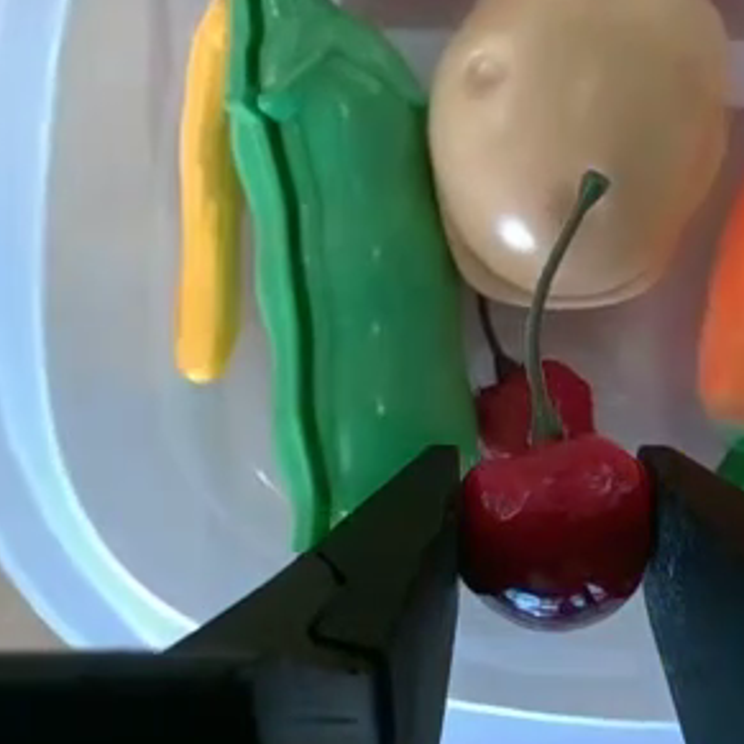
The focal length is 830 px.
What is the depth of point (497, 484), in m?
0.095
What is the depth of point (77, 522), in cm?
15.8
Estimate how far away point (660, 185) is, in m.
0.119
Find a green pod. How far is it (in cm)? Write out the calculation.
Pixel: (359, 287)
Endpoints: (257, 266), (444, 239)
Span in the image = √((444 - 257)² + (266 - 239)²) = 189 px
Actual span ≈ 2.8 cm
Depth = focal length · actual span / span in the image = 830 · 2.8 / 189 = 12.3 cm
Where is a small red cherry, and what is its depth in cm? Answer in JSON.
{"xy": [558, 499], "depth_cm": 9.3}
